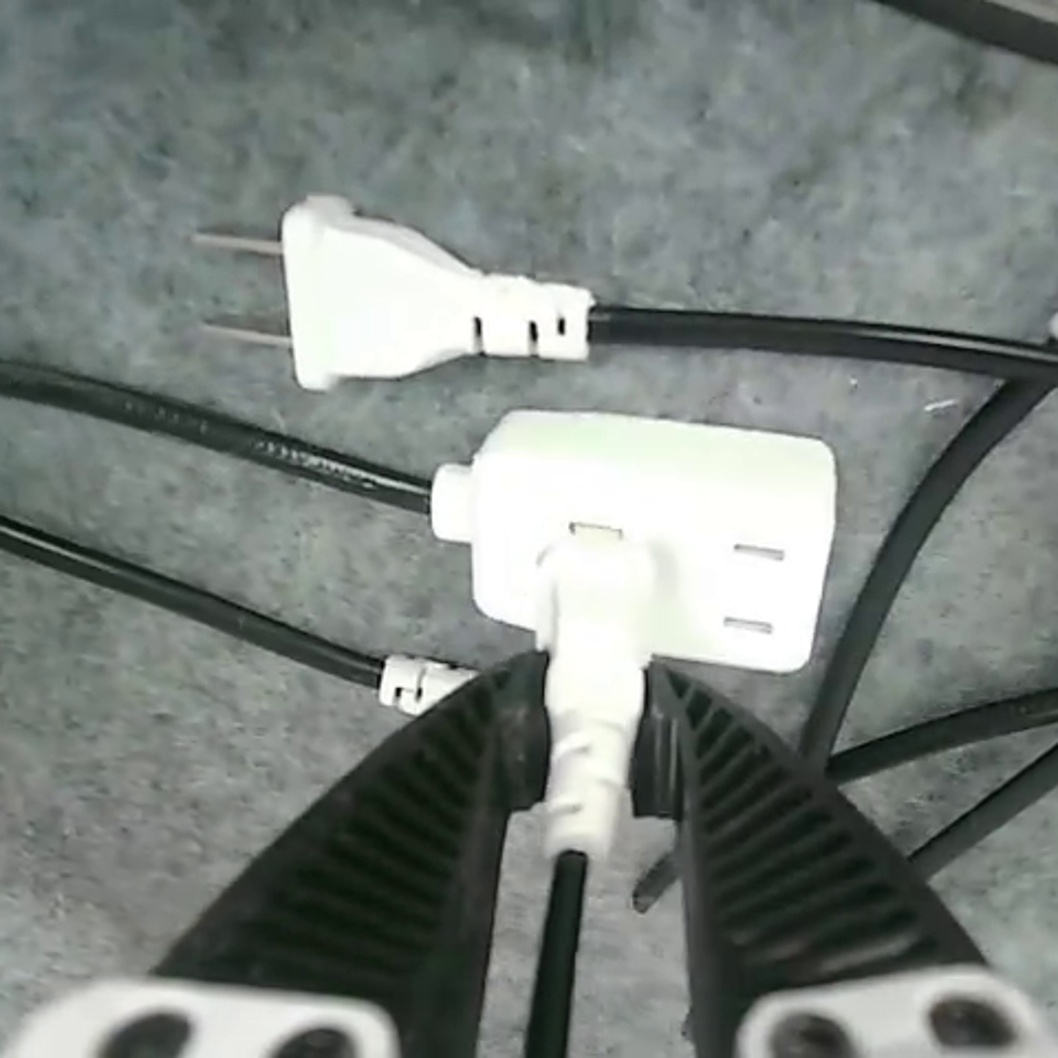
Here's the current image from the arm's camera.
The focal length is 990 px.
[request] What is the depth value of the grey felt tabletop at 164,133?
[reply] about 13.4 cm
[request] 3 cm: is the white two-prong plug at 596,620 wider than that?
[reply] no
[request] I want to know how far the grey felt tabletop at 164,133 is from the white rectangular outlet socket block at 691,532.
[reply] about 8.9 cm
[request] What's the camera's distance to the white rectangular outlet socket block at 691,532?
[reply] about 14.0 cm
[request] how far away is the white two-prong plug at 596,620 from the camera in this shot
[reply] about 12.9 cm
